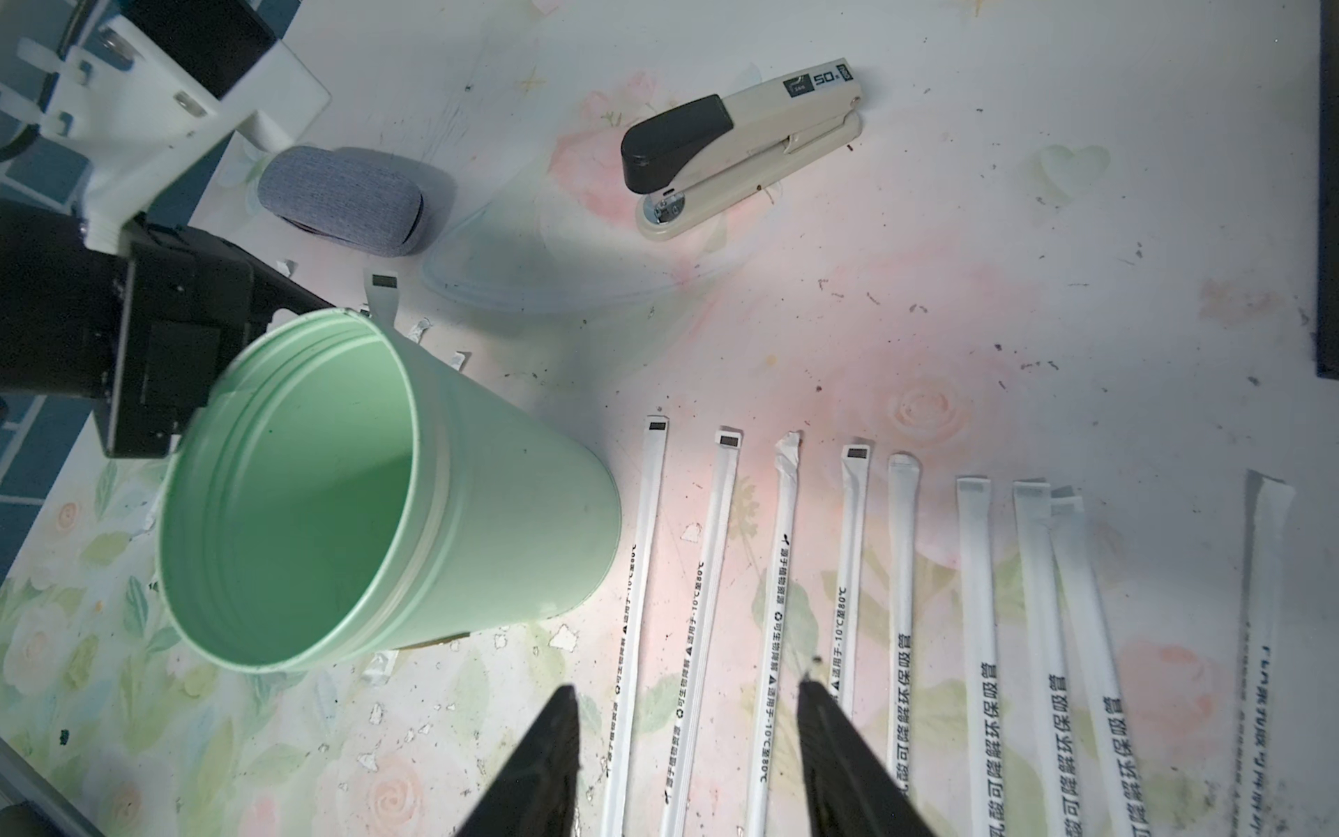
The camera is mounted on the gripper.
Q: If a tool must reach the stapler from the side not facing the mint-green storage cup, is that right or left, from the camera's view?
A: Right.
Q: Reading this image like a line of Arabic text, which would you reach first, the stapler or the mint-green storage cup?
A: The stapler.
